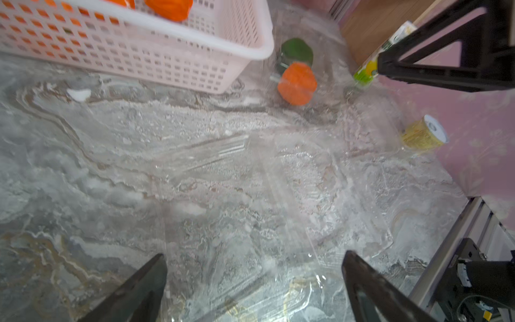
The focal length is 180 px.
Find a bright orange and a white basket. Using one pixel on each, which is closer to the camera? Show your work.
Bright orange: at (297, 85), depth ~ 30.3 cm
White basket: at (195, 54), depth ~ 19.6 cm
Compare the depths: 19.6 < 30.3
Answer: white basket
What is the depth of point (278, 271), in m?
0.21
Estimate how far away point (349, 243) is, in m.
0.27
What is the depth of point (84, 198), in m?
0.17
